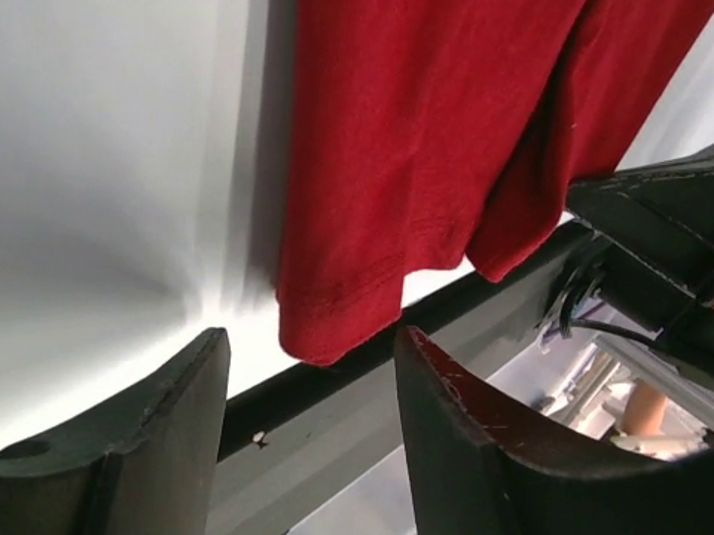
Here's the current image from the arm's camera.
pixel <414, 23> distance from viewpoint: 0.128 m
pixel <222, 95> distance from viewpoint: 0.114 m
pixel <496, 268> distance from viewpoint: 0.243 m
